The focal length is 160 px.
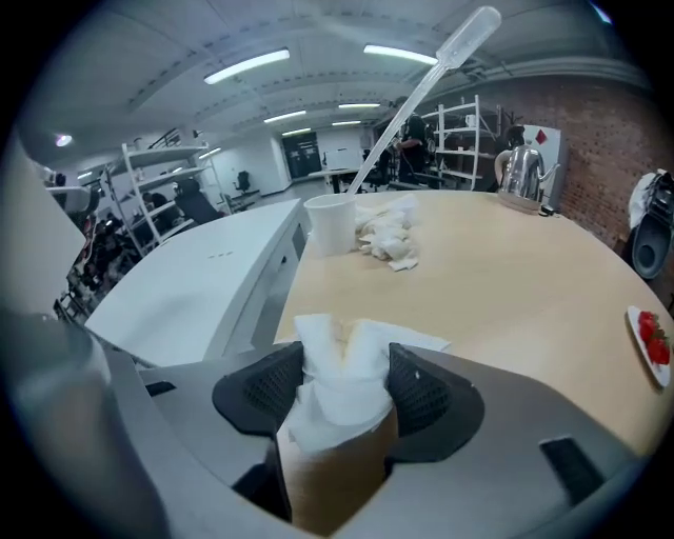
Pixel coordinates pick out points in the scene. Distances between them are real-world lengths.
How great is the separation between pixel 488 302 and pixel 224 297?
0.970 feet

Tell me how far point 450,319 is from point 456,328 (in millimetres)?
10

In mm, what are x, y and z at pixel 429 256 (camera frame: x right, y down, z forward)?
(110, -16, 193)

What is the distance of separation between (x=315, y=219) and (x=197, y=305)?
0.640 ft

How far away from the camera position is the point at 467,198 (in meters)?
0.41

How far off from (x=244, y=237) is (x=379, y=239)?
0.996 feet

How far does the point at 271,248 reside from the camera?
0.942ft

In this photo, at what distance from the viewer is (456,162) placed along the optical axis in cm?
265.5

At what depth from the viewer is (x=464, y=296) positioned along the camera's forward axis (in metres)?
0.14

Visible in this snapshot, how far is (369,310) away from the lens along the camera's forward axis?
0.465 ft

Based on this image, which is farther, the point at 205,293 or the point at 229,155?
the point at 229,155

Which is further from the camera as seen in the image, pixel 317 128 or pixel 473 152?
pixel 317 128

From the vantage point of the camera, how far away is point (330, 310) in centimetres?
14.7

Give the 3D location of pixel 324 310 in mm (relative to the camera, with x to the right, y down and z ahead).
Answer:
(-18, 39, 148)

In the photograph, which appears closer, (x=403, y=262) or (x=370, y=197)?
(x=403, y=262)

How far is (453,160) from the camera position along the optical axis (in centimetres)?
268.1

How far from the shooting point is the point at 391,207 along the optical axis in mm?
249

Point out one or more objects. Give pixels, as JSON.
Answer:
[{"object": "wooden table", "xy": [506, 284]}, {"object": "crumpled white tissue", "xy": [339, 368]}]
